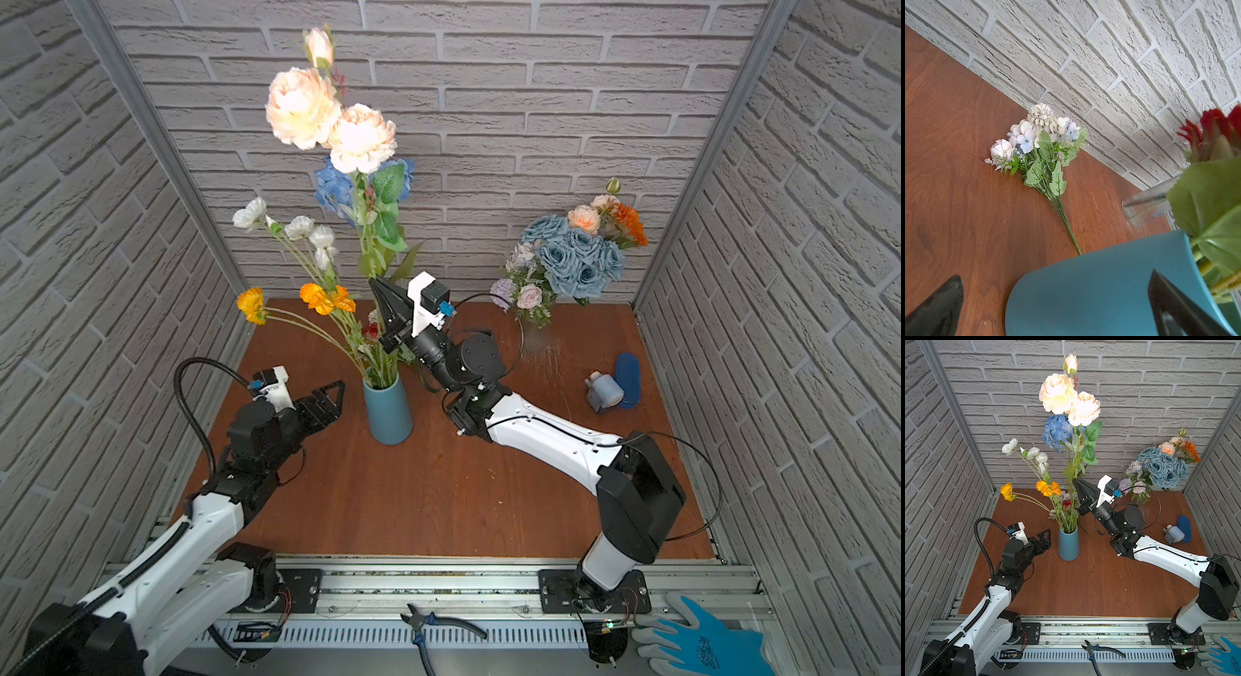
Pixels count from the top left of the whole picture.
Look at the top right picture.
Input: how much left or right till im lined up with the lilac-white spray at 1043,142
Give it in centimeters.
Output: Around 2.6 centimeters left.
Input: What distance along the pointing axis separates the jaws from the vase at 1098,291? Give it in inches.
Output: About 1.3 inches along the axis.
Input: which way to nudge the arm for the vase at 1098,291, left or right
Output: Confirmed: right.
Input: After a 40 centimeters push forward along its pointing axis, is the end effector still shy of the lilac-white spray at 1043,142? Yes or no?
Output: No
